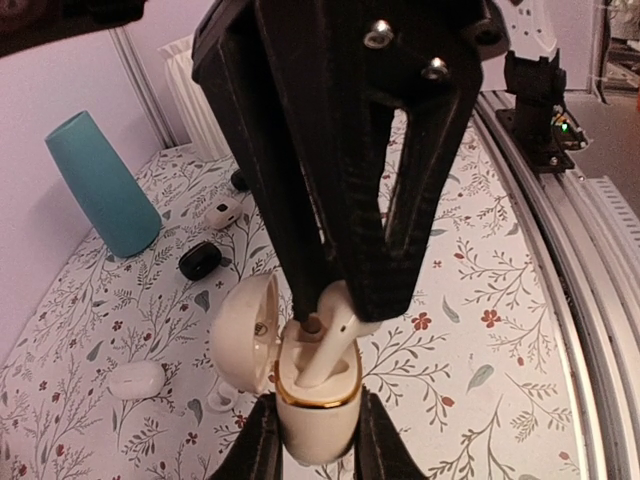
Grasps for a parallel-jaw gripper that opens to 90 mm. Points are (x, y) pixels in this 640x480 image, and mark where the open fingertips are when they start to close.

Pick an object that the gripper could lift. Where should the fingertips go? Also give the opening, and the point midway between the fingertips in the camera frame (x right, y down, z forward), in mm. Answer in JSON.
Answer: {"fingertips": [[197, 229], [256, 207]], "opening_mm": 89, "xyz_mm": [-126, -24, 462]}

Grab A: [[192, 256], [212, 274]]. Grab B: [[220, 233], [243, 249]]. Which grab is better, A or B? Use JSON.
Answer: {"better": "A", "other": "misses"}

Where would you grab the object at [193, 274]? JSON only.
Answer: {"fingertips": [[184, 291], [220, 241]]}

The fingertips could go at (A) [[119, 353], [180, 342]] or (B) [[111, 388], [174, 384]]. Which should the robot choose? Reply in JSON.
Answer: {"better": "B", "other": "misses"}

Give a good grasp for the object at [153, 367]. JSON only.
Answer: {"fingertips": [[140, 413], [145, 356]]}

